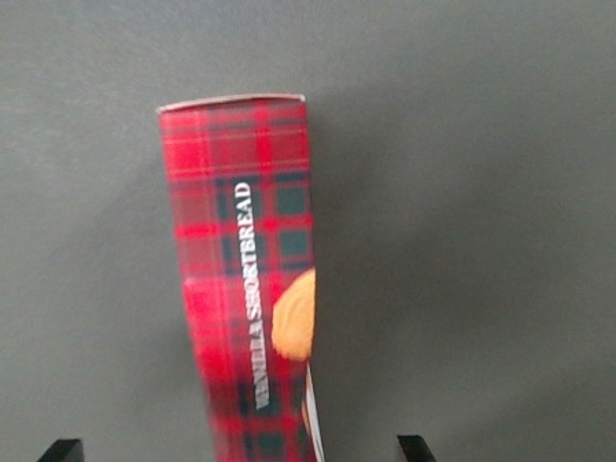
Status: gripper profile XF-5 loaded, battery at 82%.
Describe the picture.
A red tartan box labelled "Vanilla Shortbread" lies on a plain dark grey surface, with two dark gripper tips at the bottom edge.
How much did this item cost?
I can't tell its price from the photo.
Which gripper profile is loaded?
The loaded gripper profile is XF-5.
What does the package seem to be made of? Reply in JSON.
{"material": "cardboard"}
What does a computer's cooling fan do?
It moves air to carry heat away from the computer's components.
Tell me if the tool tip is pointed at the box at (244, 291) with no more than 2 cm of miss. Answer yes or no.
No
